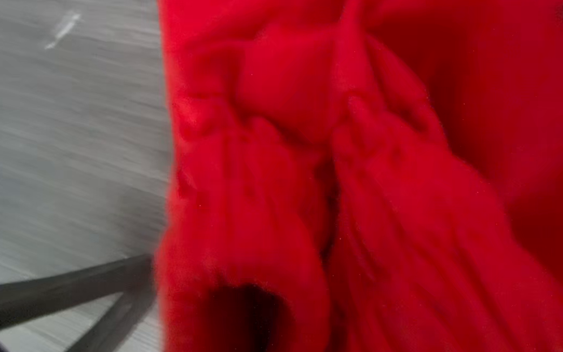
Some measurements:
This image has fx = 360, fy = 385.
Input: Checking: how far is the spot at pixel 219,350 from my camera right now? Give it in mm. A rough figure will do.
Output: Its depth is about 70 mm.
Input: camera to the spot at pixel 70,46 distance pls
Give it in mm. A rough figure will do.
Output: It's roughly 130 mm from the lens.
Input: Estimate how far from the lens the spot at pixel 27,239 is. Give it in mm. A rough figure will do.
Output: Estimated at 173 mm.
